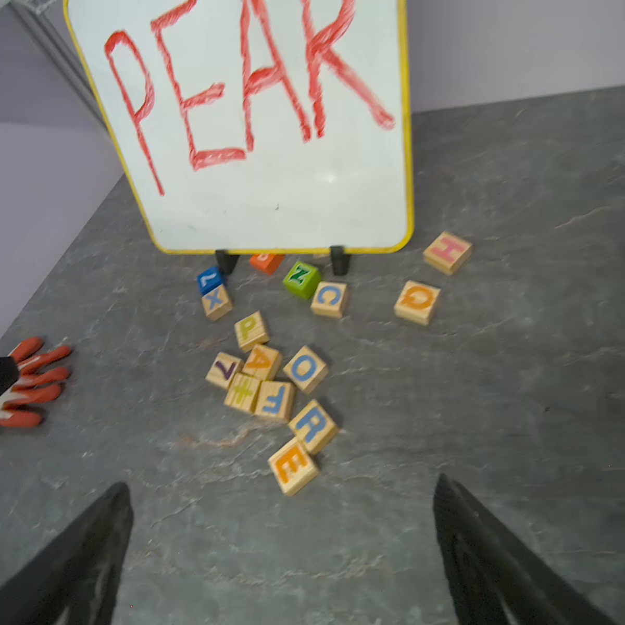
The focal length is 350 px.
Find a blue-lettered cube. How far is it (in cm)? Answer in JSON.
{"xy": [211, 278], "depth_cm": 42.9}
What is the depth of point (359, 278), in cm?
36.6
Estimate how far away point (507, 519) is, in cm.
22.6
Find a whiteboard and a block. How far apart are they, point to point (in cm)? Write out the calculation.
Whiteboard: pixel (260, 126), depth ~ 33.5 cm
Block: pixel (291, 463), depth ~ 28.3 cm
Offset across the image ~ 27.9 cm
Depth offset = 33.5 - 28.3 = 5.2 cm
Straight-line distance = sqrt(offset across the image**2 + depth offset**2) = sqrt(27.9**2 + 5.2**2) = 28.4 cm
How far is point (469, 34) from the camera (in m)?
0.393
